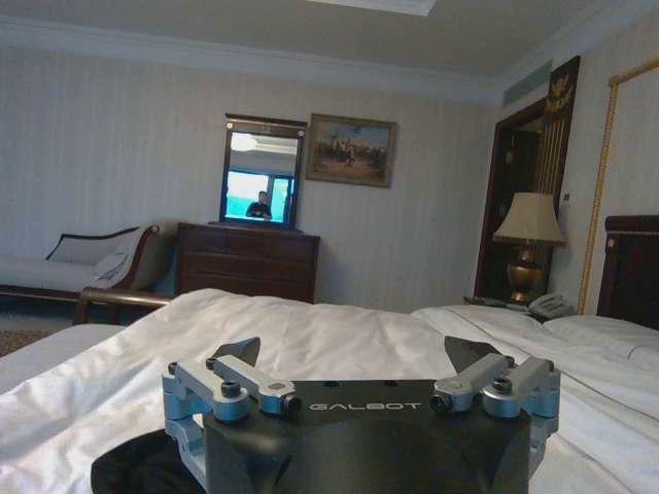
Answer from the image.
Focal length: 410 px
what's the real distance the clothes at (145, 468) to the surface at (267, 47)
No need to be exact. 3.6 m
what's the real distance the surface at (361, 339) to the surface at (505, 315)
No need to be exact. 0.6 m
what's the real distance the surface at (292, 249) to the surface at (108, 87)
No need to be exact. 2.2 m
